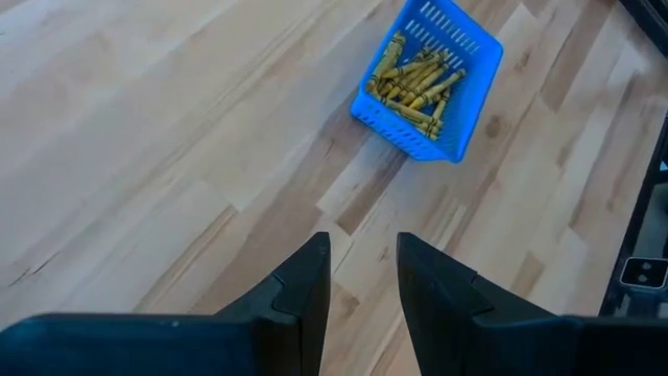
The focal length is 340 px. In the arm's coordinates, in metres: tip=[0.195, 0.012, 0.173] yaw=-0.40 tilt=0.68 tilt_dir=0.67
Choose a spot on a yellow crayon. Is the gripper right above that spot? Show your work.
Yellow crayon: pixel (428, 95)
Spot straight below the gripper: (266, 264)
Error right in the picture: about 0.155 m
Error up in the picture: about 0.173 m
Picture right, in the arm's axes = (cos(yaw), sin(yaw)) = (cos(-0.40), sin(-0.40)) = (0.921, -0.389)
Picture up, in the arm's axes = (-sin(yaw), cos(yaw)) = (0.389, 0.921)
Move = error right * picture right + error up * picture up = 0.155 * (0.921, -0.389) + 0.173 * (0.389, 0.921) = (0.210, 0.099) m
Goal = tip + move = (0.195, 0.012) + (0.210, 0.099) = (0.405, 0.111) m
Length of the move = sqrt(0.210^2 + 0.099^2) = 0.232 m
Lined up (within 0.02 m)? 0.232 >= 0.02, so no
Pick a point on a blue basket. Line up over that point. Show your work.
Blue basket: pixel (434, 25)
Spot straight below the gripper: (266, 264)
Error right in the picture: about 0.157 m
Error up in the picture: about 0.247 m
Picture right, in the arm's axes = (cos(yaw), sin(yaw)) = (cos(-0.40), sin(-0.40)) = (0.921, -0.389)
Picture up, in the arm's axes = (-sin(yaw), cos(yaw)) = (0.389, 0.921)
Move = error right * picture right + error up * picture up = 0.157 * (0.921, -0.389) + 0.247 * (0.389, 0.921) = (0.241, 0.166) m
Goal = tip + move = (0.195, 0.012) + (0.241, 0.166) = (0.436, 0.178) m
Length of the move = sqrt(0.241^2 + 0.166^2) = 0.293 m
Lined up before moving (within 0.02 m)? 0.293 >= 0.02, so no
